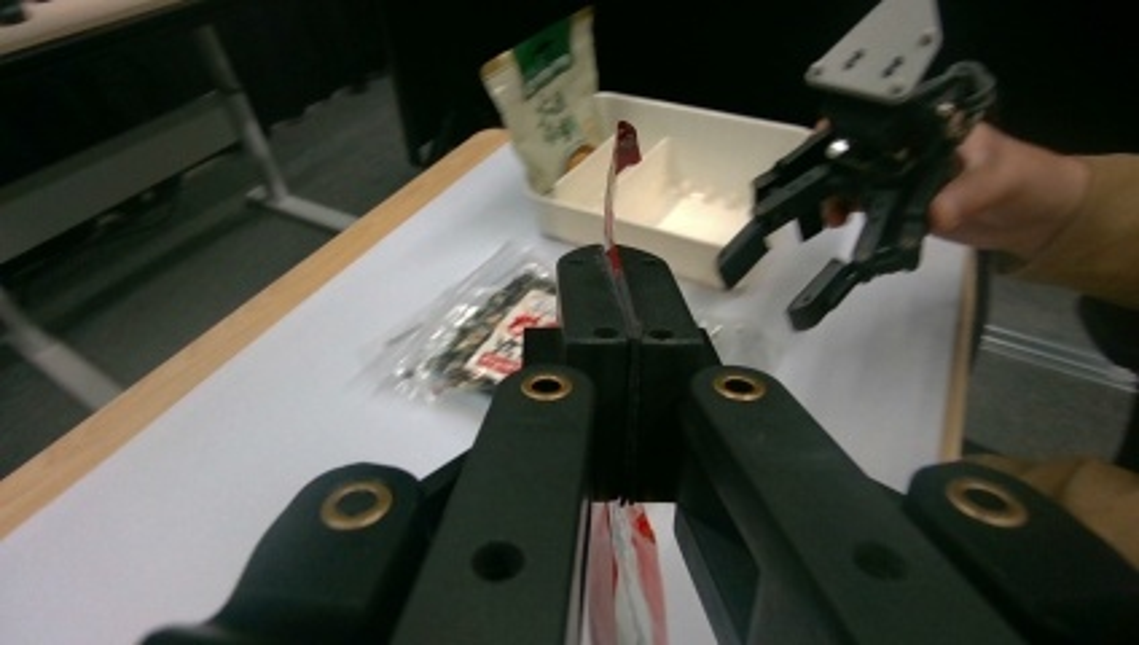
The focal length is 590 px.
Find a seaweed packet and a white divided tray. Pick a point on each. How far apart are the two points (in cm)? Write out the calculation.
Seaweed packet: at (538, 76), depth ≈ 50.4 cm
White divided tray: at (680, 208), depth ≈ 58.6 cm
Difference across the image ≈ 17.0 cm
Depth difference = 58.6 − 50.4 = 8.2 cm
Total distance = √(difference across the image² + depth difference²) = √(17.0² + 8.2²) = 18.9 cm
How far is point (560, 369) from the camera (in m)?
0.082
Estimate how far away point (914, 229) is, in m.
0.294
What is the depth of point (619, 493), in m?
0.092
